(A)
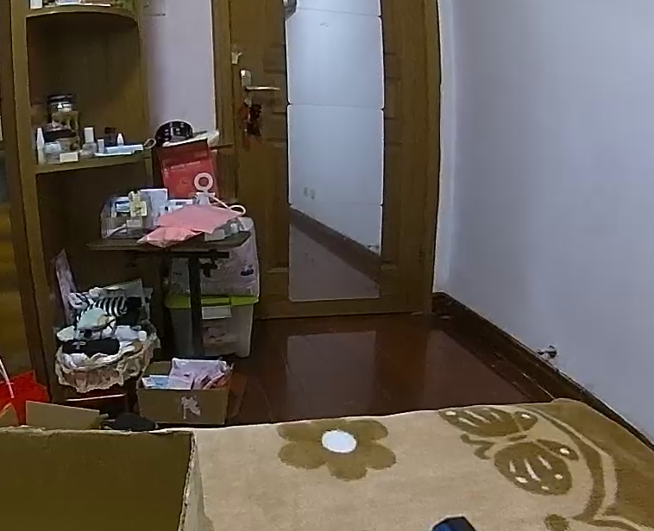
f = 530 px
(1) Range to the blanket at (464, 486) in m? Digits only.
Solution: 0.45
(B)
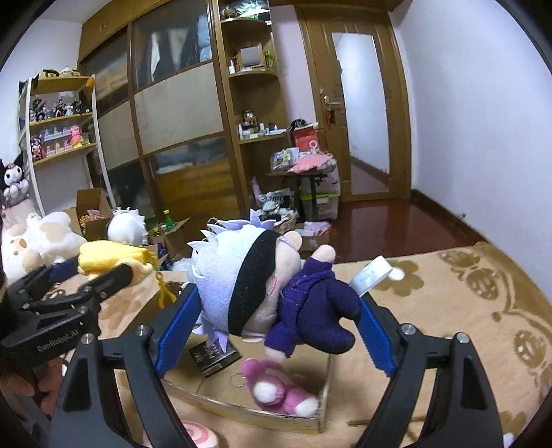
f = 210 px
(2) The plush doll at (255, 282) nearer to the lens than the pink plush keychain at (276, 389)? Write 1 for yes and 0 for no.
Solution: 1
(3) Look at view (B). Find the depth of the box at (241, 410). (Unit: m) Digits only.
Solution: 0.12
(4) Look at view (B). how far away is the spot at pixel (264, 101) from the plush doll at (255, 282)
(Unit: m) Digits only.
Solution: 1.51
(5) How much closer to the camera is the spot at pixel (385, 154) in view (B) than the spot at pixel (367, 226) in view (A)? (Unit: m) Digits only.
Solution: 0.51
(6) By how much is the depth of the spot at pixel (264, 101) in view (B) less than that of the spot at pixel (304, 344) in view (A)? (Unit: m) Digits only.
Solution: 0.71
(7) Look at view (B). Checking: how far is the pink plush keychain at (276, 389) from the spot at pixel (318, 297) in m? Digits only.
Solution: 0.10
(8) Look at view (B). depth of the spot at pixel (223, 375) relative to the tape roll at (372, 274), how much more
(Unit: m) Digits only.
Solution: 0.14
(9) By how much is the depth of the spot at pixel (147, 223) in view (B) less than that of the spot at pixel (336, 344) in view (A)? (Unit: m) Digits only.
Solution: 0.53
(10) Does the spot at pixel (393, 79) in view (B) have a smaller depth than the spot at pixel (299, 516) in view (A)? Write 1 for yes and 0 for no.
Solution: 0
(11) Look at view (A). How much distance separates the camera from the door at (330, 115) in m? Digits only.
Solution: 2.09
